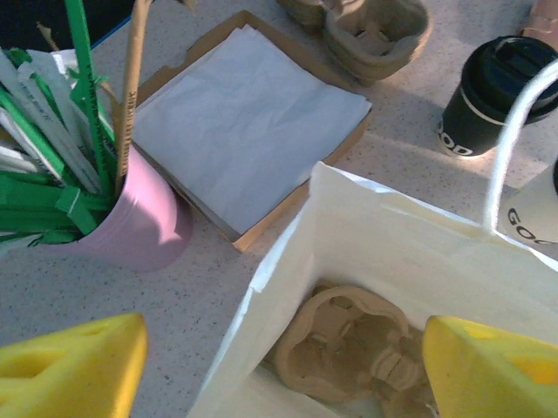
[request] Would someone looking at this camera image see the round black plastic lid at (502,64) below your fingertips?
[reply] No
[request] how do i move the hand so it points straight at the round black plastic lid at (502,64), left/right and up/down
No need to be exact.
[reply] Right 0.19 meters; up 0.05 meters
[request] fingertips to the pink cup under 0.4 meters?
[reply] Yes
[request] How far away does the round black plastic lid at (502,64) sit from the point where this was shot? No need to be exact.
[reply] 0.29 meters
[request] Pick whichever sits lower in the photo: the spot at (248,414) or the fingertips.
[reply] The spot at (248,414)
